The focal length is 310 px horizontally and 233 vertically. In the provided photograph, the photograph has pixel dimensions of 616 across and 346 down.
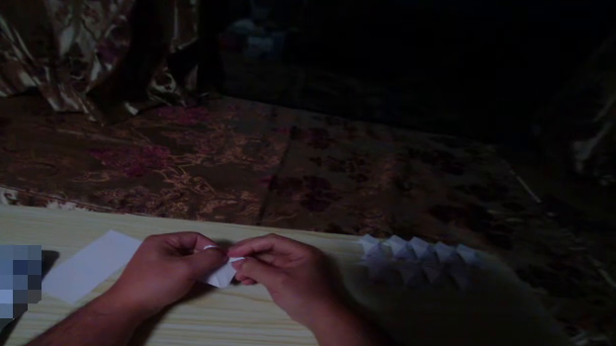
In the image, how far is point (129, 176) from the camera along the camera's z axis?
722mm

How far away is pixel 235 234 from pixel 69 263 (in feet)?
0.662

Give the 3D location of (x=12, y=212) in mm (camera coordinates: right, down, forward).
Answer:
(-368, 54, 323)

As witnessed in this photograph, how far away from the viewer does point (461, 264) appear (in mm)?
455

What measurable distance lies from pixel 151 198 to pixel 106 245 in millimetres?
376

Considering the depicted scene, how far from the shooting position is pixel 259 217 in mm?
705

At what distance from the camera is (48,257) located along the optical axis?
0.274 meters

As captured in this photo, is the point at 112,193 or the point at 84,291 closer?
the point at 84,291

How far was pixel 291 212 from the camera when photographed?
759 millimetres

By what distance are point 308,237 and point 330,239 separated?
31mm

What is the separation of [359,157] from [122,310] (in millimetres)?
1045

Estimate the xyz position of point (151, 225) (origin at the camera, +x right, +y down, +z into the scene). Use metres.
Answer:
(-0.202, 0.085, 0.373)

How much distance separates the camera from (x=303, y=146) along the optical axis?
3.780 ft

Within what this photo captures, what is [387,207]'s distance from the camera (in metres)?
0.892

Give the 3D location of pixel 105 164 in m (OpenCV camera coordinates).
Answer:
(-0.512, -0.043, 0.749)

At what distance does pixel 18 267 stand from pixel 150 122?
2.900 feet

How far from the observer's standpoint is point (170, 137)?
96.5cm

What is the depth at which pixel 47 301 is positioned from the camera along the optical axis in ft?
0.731

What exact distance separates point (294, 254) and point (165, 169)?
631 millimetres

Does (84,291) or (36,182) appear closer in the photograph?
(84,291)
